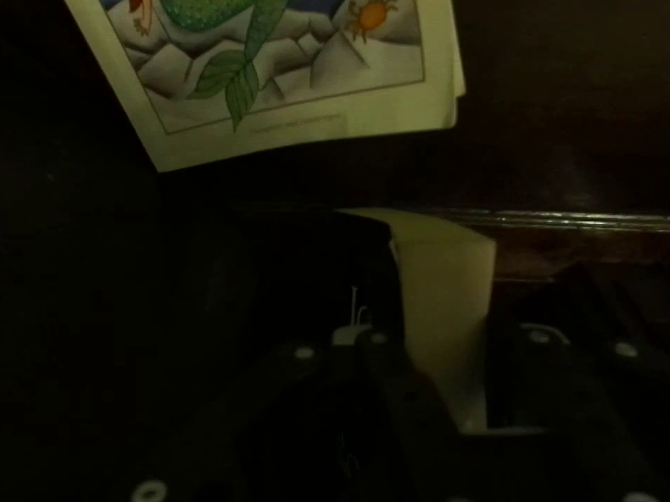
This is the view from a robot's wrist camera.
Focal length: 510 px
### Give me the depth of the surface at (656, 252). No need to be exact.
Estimated at 244 mm.

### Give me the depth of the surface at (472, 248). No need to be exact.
Estimated at 145 mm.

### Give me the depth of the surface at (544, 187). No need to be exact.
Estimated at 231 mm.

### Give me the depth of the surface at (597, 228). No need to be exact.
Estimated at 238 mm.

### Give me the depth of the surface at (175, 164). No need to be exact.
Estimated at 208 mm.

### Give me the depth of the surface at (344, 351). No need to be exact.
Estimated at 128 mm.

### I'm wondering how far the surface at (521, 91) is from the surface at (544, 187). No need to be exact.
They're about 48 mm apart.

